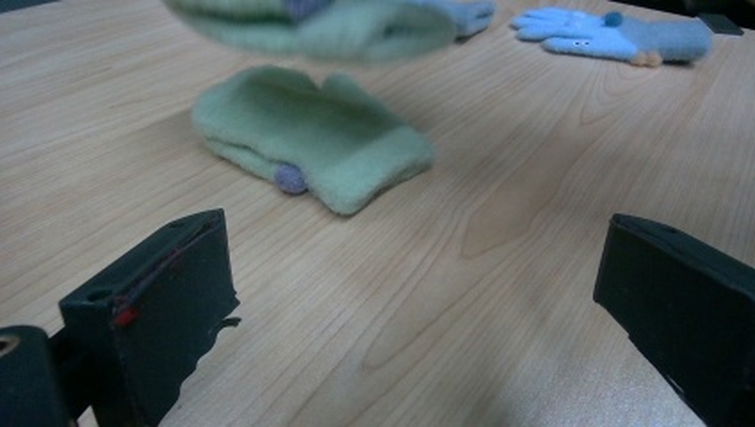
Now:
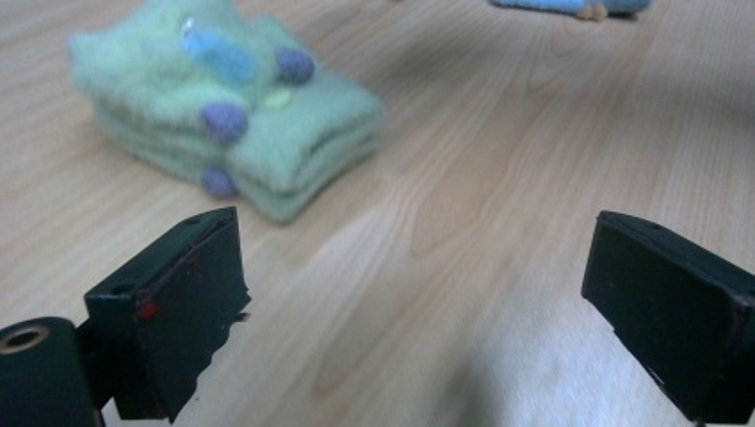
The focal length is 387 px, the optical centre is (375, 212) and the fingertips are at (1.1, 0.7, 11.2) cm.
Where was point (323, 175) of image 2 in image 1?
[383, 185]
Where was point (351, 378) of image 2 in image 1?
[398, 358]
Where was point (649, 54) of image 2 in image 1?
[706, 97]
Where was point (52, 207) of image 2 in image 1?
[147, 192]
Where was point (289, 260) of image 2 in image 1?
[346, 251]
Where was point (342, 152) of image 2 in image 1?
[402, 172]
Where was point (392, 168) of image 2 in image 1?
[446, 181]
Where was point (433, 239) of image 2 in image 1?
[484, 243]
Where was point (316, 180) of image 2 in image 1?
[376, 188]
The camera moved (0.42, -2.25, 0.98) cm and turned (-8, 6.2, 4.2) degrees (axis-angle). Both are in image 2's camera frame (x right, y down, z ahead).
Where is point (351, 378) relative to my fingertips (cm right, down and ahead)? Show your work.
In image 1: (398, 358)
Lens distortion: small
With the camera's turn undone = (398, 358) rotated by (8, -6.2, -4.2) degrees = (364, 298)
Shift in y = 298 - 378 = -80 px
Pixels from centre = 298 - 212 = 86 px
Depth = (focal length * move down - pixels from centre * move ahead) / shift = (387 * (-2.25) - 86 * 0.98) / (-80) = (-870.75 - 84.28) / (-80) = -955.03 / (-80) = 11.9 cm
Right of the camera = (x - centre x) * depth / focal length = (351 - 375) * 11.9 / 387 = -0.7 cm
Down from the camera = (y - centre y) * depth / focal length = (378 - 212) * 11.9 / 387 = 5.1 cm
From the fingertips = (right, down, depth) - fingertips = (-0.7, 5.1, 11.9) - (1.1, 0.7, 11.2) = (-1.8, 4.4, 0.7) cm
Would the fingertips close on that exact spot? no
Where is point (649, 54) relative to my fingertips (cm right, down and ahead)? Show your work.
In image 1: (706, 97)
Lens distortion: small
With the camera's turn undone = (706, 97) rotated by (8, -6.2, -4.2) degrees = (644, 25)
Shift in y = 25 - 54 = -29 px
Pixels from centre = 25 - 212 = -187 px
Depth = (focal length * move down - pixels from centre * move ahead) / shift = (387 * (-2.25) - (-187) * 0.98) / (-29) = (-870.75 - (-183.26)) / (-29) = -687.49 / (-29) = 23.7 cm
Right of the camera: about 17.0 cm
Down from the camera: about -9.9 cm
From the fingertips = (right, down, depth) - fingertips = (17.0, -9.9, 23.7) - (1.1, 0.7, 11.2) = (15.9, -10.6, 12.5) cm
Would the fingertips close on that exact spot? no
